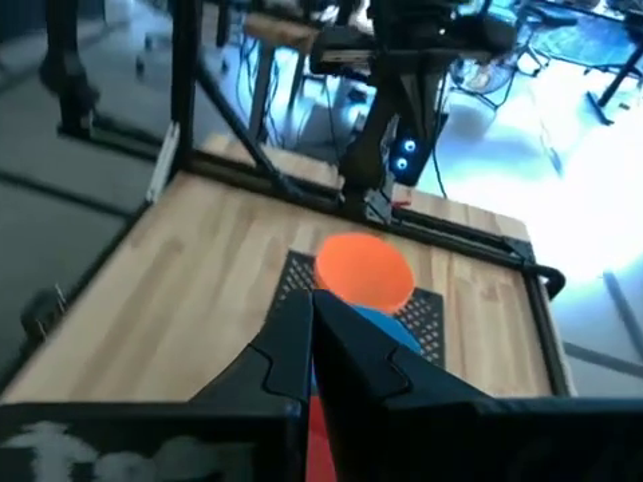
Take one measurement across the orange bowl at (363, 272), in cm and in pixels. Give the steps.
True size ≈ 12.0 cm
Edges: (320, 248), (410, 295)
Size in pixels = √((410 - 320)² + (295 - 248)²) = 102 px
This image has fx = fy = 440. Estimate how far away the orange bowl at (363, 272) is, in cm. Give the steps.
Distance = focal length × true size / size in pixels = 440 × 12.0 / 102 = 51.8 cm
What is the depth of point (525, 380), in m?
0.676
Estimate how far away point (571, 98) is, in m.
4.427
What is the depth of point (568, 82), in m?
4.515
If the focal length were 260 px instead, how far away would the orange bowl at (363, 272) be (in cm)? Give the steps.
Distance = focal length × true size / size in pixels = 260 × 12.0 / 102 = 30.6 cm
